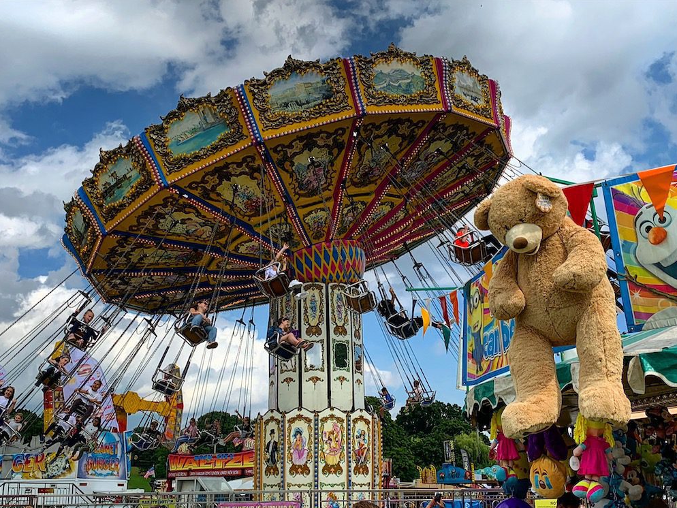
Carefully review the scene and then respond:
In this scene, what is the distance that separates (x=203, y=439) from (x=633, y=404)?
15316mm

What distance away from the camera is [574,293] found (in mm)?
4807

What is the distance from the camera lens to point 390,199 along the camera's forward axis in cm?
1579

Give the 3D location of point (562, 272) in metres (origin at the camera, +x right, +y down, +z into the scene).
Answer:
(1.53, 0.12, 4.57)

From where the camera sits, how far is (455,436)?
44.3 metres

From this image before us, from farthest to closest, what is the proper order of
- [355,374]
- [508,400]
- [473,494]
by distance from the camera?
[355,374], [473,494], [508,400]

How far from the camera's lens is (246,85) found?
1228 cm

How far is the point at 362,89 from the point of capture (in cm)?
1259

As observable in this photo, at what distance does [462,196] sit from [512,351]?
12.1 metres

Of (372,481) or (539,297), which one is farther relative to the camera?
(372,481)

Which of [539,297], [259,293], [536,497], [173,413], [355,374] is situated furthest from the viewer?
[173,413]

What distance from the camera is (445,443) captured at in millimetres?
36995

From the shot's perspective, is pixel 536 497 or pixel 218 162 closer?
pixel 536 497

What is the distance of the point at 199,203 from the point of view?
13.9m

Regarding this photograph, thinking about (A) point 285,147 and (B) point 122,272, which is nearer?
(A) point 285,147

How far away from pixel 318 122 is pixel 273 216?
314 cm

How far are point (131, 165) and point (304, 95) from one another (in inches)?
146

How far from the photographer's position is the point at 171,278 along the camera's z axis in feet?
60.7

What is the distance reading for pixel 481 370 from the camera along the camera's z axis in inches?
279

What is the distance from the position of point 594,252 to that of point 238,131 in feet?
29.3

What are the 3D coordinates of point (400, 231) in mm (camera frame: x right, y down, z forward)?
(1619, -576, 17389)

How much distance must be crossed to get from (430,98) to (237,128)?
12.4 ft

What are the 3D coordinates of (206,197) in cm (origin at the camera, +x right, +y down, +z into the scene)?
(-274, -116, 1383)
